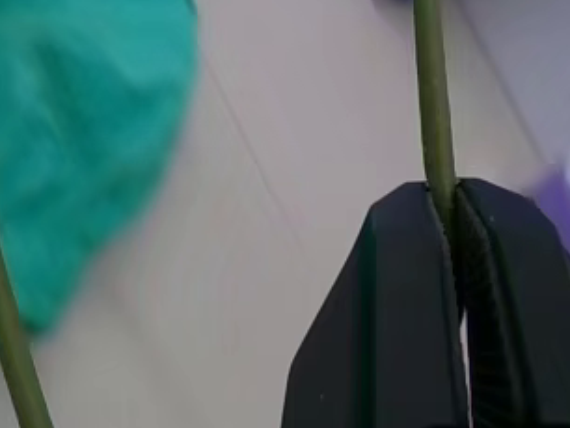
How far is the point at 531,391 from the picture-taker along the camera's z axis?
63mm

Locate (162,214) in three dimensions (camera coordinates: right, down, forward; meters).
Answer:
(-0.045, 0.000, 0.281)

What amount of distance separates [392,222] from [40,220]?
0.163 meters

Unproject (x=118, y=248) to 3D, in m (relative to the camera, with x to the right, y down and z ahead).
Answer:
(-0.056, 0.011, 0.259)

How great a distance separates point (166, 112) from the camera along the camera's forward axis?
26.9 cm

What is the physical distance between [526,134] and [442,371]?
608 millimetres

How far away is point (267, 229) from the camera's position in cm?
32.6

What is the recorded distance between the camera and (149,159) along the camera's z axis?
0.833ft

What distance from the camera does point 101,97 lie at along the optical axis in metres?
0.250

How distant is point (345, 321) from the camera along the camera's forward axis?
0.237ft

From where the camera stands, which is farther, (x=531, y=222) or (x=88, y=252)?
(x=88, y=252)

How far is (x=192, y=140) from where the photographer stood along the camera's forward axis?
12.16 inches

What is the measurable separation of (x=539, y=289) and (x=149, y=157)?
0.197 meters

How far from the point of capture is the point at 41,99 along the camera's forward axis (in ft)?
0.767

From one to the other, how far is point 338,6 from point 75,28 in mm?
235

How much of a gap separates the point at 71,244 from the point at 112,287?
2.5 centimetres

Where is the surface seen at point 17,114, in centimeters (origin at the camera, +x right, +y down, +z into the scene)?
(-7.9, -3.0, 22.6)

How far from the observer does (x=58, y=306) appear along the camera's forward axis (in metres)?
0.229

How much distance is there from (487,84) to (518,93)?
35 millimetres
